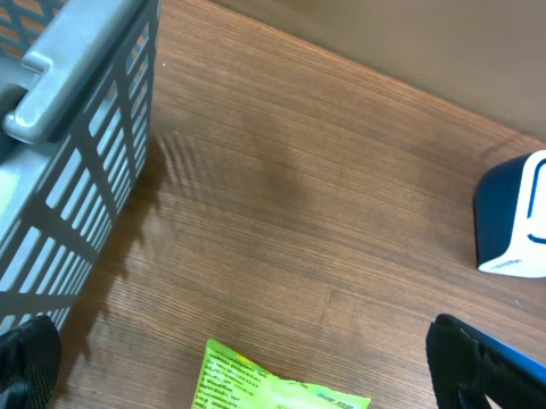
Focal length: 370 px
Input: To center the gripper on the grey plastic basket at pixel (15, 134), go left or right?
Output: I'm going with left.
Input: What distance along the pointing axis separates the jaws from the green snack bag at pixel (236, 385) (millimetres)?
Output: About 139 mm, forward only.
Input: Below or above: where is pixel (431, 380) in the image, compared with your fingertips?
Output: In the image, pixel (431, 380) is below the fingertips.
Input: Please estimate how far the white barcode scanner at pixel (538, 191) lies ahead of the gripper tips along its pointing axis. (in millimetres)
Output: Approx. 257 mm.
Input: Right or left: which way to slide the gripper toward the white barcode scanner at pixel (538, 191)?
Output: That's right.
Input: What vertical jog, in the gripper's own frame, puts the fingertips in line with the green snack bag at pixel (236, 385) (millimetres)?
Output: It's 199 mm down in the gripper's frame.
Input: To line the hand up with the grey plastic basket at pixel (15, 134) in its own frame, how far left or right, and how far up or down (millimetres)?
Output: It's 73 mm left and 41 mm up.
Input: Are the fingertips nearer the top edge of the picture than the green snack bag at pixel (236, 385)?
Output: Yes.
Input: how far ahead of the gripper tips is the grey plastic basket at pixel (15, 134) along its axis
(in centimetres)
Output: The grey plastic basket at pixel (15, 134): 4.4 cm.
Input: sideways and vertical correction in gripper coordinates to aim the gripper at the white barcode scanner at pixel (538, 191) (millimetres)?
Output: Go 286 mm right and 73 mm down.
